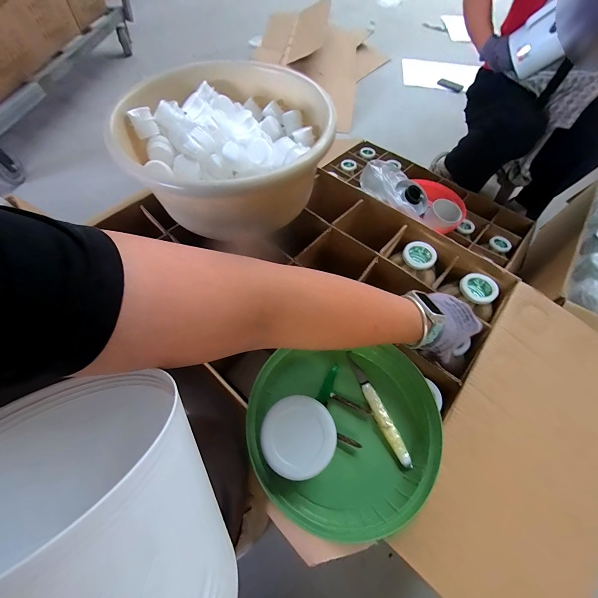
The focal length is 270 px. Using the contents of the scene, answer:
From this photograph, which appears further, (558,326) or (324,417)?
(558,326)

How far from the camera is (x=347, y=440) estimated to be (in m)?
0.34

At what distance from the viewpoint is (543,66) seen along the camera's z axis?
0.80 m

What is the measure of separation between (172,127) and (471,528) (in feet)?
2.45

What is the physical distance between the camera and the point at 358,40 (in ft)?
6.05

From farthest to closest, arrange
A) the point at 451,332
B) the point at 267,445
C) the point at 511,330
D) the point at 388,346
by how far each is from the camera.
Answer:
the point at 511,330, the point at 388,346, the point at 451,332, the point at 267,445

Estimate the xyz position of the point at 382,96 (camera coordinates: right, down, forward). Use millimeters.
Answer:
(524, -1265, 1702)

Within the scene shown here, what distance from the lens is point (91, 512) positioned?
3.80 inches

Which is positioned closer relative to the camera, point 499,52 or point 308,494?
point 308,494

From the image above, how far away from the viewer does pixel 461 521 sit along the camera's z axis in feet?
1.14

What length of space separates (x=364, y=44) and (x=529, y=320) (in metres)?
2.25

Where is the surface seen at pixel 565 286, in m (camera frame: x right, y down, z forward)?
(0.638, -0.030, 0.653)

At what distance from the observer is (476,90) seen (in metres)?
0.95

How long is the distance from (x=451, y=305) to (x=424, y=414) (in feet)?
0.50

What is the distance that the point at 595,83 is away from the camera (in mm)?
781

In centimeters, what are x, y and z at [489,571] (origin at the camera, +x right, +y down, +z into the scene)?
(22.5, 32.1, 32.1)

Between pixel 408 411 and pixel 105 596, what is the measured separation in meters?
0.34

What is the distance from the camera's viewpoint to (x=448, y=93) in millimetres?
1712

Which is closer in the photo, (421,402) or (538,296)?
(421,402)

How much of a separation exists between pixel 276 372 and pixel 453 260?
387 mm

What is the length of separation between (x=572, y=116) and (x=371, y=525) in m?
1.09

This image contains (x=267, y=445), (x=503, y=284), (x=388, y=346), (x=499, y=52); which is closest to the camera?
(x=267, y=445)

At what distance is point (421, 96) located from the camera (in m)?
1.74
